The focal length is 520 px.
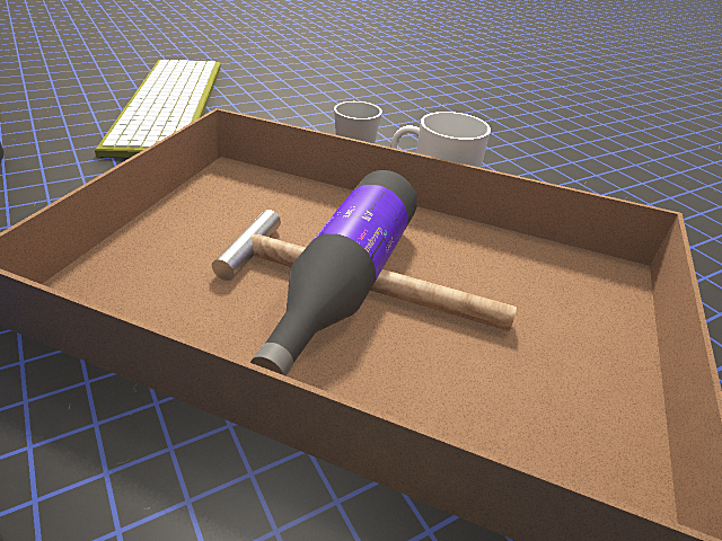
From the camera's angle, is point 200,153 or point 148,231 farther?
point 200,153

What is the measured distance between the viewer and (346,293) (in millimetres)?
467

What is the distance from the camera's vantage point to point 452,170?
0.656m

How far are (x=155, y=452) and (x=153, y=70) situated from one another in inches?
33.79

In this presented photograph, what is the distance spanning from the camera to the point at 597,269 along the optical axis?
622 mm

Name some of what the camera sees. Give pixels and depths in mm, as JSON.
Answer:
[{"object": "bottle", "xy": [340, 265], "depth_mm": 468}, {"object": "keyboard", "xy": [160, 106], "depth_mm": 868}, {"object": "hammer", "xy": [382, 283], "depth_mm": 536}]

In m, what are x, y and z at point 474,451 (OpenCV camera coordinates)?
(0.070, 0.113, 0.329)

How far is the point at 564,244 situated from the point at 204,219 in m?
0.446

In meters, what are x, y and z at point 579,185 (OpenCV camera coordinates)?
(0.324, -0.127, 0.796)

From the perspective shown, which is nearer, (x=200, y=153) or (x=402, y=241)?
(x=402, y=241)

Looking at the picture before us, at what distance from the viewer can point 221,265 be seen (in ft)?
1.758

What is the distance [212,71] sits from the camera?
3.403 ft

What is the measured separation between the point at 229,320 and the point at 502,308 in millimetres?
265

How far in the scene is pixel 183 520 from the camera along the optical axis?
349mm

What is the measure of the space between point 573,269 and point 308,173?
0.366 metres

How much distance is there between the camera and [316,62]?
117.9cm

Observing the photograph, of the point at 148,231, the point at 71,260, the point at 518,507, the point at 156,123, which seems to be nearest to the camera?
the point at 518,507

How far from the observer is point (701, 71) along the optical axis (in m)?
1.343
